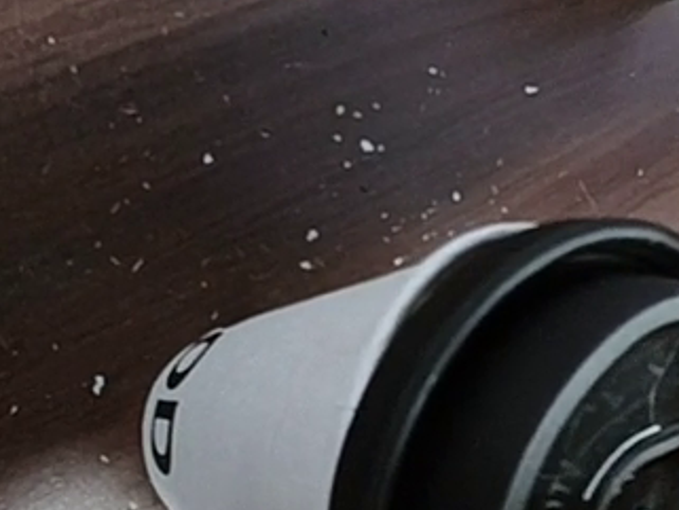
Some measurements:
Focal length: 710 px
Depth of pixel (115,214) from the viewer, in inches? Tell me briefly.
From the viewpoint of this photo, pixel (115,214) is 7.4 inches away.
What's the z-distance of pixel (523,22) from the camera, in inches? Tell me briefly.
Pixel (523,22) sits 12.2 inches from the camera.
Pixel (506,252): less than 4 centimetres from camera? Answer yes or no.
No
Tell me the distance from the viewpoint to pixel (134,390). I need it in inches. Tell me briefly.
Measured from the camera, pixel (134,390) is 7.3 inches away.
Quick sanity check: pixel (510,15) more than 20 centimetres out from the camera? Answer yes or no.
Yes
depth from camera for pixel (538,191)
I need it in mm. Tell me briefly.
The depth of pixel (538,191) is 298 millimetres.
